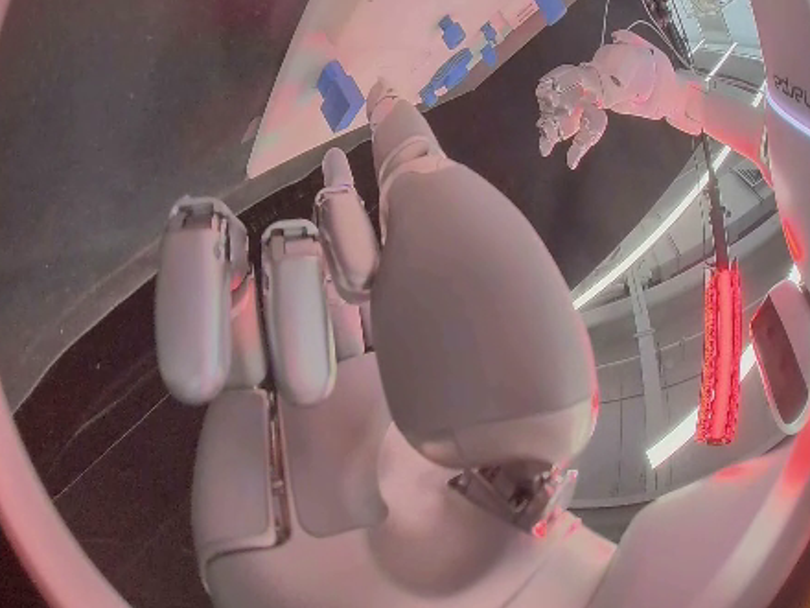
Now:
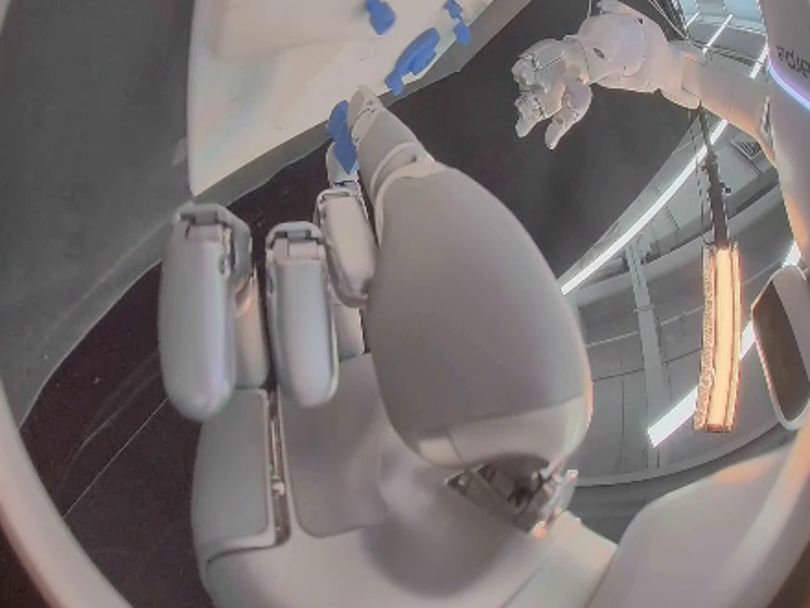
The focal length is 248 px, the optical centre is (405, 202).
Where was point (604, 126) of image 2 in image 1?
[612, 150]
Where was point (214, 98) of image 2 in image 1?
[299, 82]
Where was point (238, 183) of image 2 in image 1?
[282, 174]
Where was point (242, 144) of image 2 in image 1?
[302, 133]
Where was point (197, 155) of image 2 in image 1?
[266, 136]
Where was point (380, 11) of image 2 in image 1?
[453, 31]
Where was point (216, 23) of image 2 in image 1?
[338, 12]
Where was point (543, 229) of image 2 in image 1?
[550, 249]
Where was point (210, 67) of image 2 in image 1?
[308, 51]
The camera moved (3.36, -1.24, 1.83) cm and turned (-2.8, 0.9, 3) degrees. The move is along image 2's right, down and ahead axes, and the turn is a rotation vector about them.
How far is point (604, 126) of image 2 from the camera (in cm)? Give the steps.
In image 1: (612, 150)
Lens distortion: too large to triangulate
Estimated depth ≈ 91.5 cm
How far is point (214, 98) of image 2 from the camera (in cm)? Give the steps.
In image 1: (299, 82)
Lens distortion: too large to triangulate
Estimated depth ≈ 9.7 cm
